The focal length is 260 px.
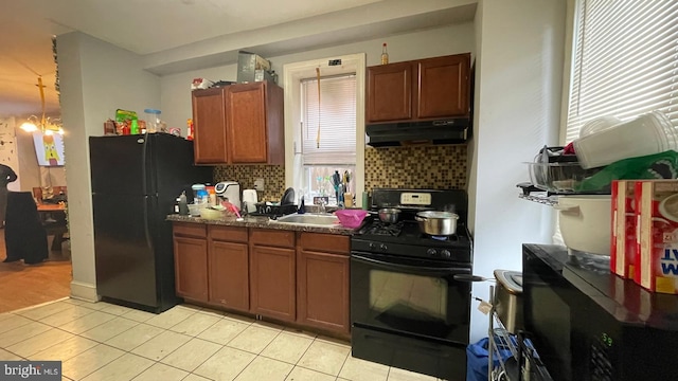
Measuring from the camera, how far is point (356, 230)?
193 centimetres

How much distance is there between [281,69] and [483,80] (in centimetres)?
195

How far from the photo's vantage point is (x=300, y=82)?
276cm

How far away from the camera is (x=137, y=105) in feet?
9.87

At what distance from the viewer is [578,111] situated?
1356 mm

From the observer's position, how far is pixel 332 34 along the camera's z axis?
2.31 metres

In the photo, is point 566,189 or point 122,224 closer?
point 566,189

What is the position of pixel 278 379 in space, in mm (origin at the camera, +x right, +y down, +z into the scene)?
(-387, 1202, 1667)

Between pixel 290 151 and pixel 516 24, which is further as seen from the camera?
pixel 290 151

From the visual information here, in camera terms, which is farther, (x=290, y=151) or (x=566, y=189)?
(x=290, y=151)

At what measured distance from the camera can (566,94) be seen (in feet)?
4.79

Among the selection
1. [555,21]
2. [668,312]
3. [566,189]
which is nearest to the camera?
[668,312]

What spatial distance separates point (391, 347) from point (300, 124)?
218cm

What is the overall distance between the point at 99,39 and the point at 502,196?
3.90 meters

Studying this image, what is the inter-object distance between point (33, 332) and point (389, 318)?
2877 mm

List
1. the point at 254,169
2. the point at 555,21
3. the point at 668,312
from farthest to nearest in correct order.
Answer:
the point at 254,169, the point at 555,21, the point at 668,312

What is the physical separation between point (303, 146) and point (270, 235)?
3.52 ft

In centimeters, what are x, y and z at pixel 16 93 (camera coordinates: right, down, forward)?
(-538, -162, 438)

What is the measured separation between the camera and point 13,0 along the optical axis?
2.02m

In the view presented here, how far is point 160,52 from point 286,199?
2199 mm

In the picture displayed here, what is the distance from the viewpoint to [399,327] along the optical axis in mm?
1762

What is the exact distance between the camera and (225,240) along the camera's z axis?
2.32 metres

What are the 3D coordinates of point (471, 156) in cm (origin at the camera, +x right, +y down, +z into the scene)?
(94, -24, 186)
